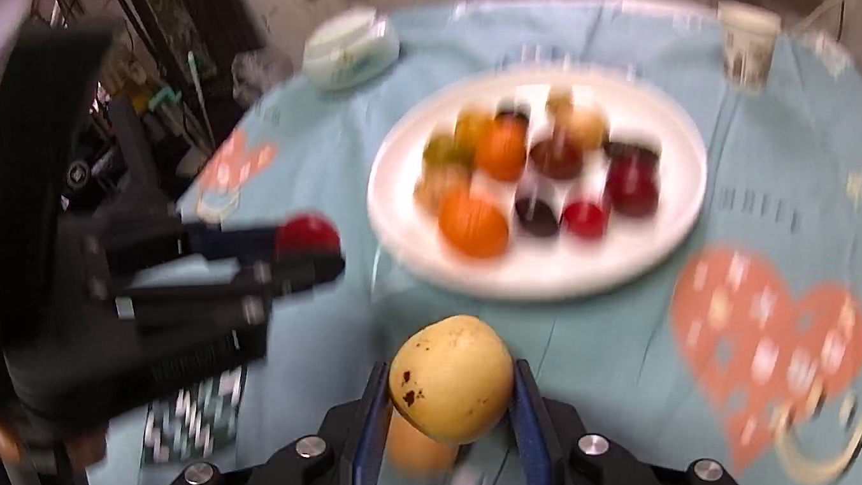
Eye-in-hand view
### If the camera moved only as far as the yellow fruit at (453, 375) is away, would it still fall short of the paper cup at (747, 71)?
Yes.

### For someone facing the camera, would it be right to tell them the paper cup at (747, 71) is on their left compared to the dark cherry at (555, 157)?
Yes.

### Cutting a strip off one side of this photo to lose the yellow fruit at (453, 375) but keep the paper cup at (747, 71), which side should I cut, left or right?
Left.

